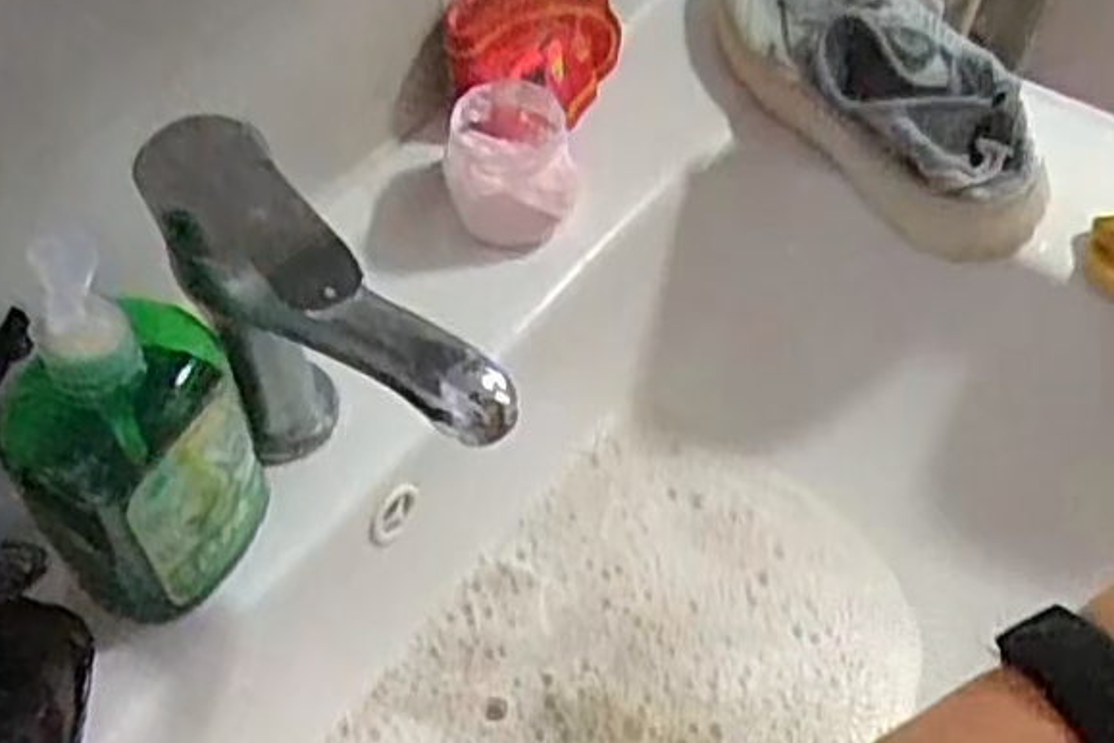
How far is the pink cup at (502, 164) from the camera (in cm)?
61.1
